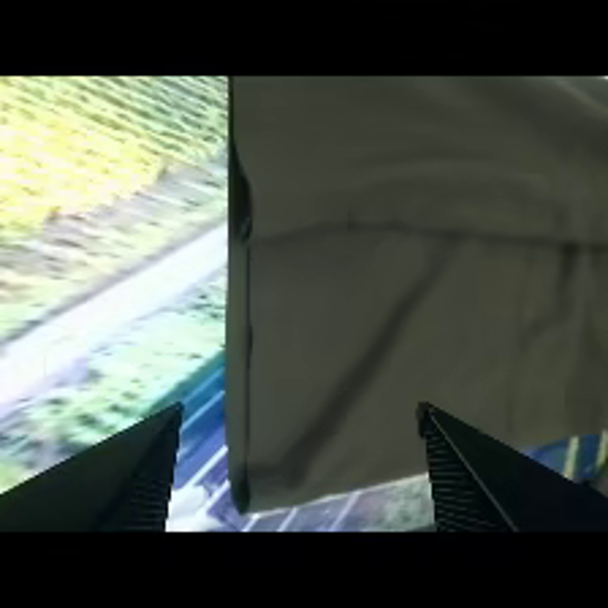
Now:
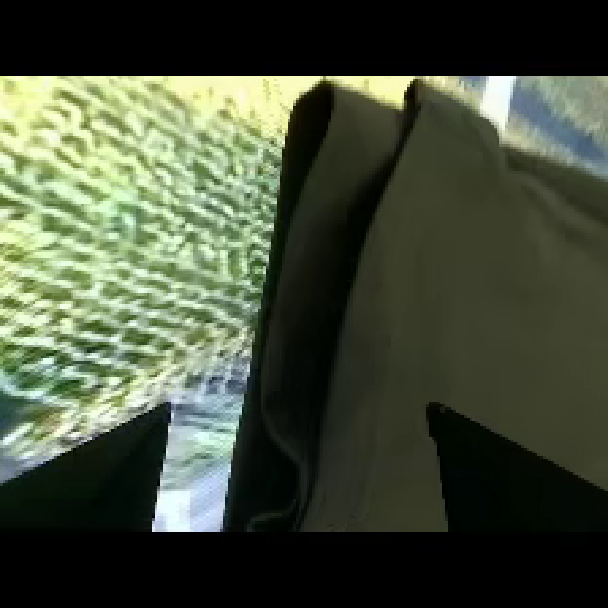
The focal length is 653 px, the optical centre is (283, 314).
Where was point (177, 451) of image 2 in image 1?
[149, 283]
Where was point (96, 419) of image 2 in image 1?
[105, 270]
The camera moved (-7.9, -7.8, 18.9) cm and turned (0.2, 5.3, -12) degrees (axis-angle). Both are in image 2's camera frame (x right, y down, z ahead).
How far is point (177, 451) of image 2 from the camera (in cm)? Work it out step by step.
In image 1: (149, 283)
Lens distortion: small
Without the rotation = (149, 283) rotated by (-0.2, -5.3, 12) degrees = (95, 250)
Shift in y = 250 − 451 = -201 px
Pixels from centre = 250 − 314 = -64 px
Depth = (focal length × move down − pixels from centre × move ahead) ÷ shift = (653 × (-7.8) − (-64) × 18.9) ÷ (-201) = (-5093.4 − (-1209.6)) ÷ (-201) = -3883.8 ÷ (-201) = 19.3 cm
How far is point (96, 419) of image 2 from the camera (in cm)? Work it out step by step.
In image 1: (105, 270)
Lens distortion: small
Without the rotation = (105, 270) rotated by (-0.2, -5.3, 12) degrees = (52, 227)
Shift in y = 227 − 419 = -192 px
Pixels from centre = 227 − 314 = -87 px
Depth = (focal length × move down − pixels from centre × move ahead) ÷ shift = (653 × (-7.8) − (-87) × 18.9) ÷ (-192) = (-5093.4 − (-1644.3)) ÷ (-192) = -3449.1 ÷ (-192) = 18.0 cm
